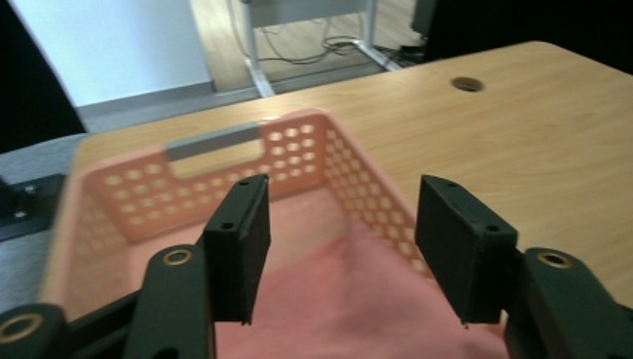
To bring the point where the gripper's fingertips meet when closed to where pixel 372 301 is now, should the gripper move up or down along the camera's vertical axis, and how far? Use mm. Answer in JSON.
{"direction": "down", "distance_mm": 76}

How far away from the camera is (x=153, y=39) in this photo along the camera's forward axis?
1.484 meters

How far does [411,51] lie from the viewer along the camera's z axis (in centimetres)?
199.0

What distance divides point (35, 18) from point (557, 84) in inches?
68.67

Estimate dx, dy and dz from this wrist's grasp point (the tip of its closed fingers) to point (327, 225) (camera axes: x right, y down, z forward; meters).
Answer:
(0.001, 0.035, 0.188)

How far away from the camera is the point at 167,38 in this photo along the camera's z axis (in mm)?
1506

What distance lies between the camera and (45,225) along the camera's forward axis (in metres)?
1.096

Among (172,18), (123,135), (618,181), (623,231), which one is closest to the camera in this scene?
(623,231)

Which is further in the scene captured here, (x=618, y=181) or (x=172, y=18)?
(x=172, y=18)

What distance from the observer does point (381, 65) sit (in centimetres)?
194.4

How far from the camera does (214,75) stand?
6.251ft

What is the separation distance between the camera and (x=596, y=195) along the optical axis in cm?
32.6

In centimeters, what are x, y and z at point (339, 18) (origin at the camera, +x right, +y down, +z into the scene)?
(18.6, -129.3, 259.7)

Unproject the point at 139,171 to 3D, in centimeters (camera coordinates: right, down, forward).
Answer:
(-14.0, -0.7, 25.5)

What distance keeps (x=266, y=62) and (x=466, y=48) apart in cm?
116.0

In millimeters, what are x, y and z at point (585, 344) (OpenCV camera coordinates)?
(39, 24, 46)

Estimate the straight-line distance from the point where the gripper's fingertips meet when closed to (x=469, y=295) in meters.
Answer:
0.051

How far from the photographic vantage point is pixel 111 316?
0.205 ft

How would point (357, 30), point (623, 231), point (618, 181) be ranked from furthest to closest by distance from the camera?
1. point (357, 30)
2. point (618, 181)
3. point (623, 231)

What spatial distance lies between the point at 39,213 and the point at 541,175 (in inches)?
57.22

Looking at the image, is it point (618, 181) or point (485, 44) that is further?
point (485, 44)

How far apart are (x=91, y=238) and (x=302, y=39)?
91.44 inches

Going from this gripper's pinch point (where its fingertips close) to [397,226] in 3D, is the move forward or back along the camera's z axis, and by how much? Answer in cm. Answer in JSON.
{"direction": "forward", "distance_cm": 10.9}

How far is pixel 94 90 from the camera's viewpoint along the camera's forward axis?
1.525 m

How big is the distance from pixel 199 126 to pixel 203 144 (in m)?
0.175

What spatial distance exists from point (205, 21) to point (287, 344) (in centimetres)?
289.9

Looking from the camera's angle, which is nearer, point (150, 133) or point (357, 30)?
point (150, 133)
